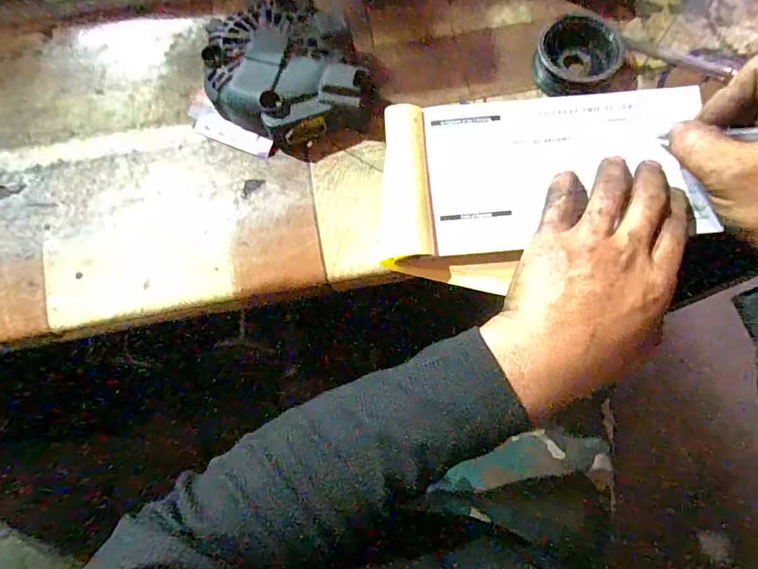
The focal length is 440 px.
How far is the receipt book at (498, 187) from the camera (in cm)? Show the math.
Endpoints: (377, 249), (724, 228)
Actual span ~ 24.6 cm
Span in the image = sqrt((724 - 377)**2 + (249 - 228)**2) = 348 px
Depth = focal length * actual span / span in the image = 440 * 24.6 / 348 = 31.1 cm
